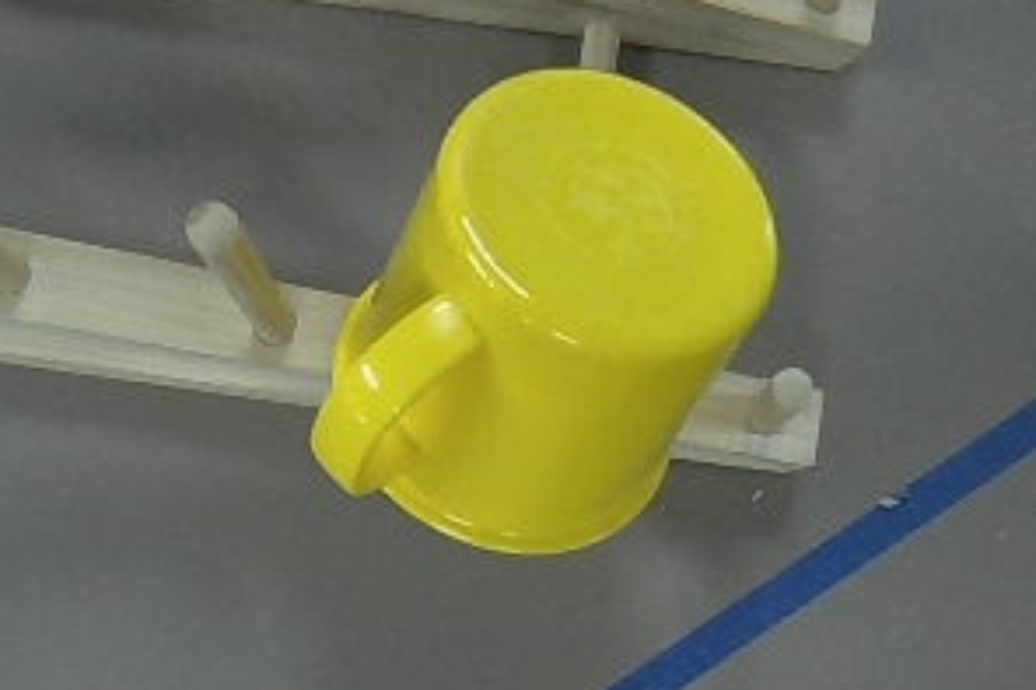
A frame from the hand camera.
1 inch wide hole, the yellow cup located at (575, 281) pass or not
(yes/no)

No.

Can u tell how long the yellow cup located at (575, 281) is
Round it. Reply in plain English.

I'd put the yellow cup located at (575, 281) at 4 inches.

Camera-to-yellow cup located at (575, 281) range? Round it. Reply in plain English.

11 inches or so.

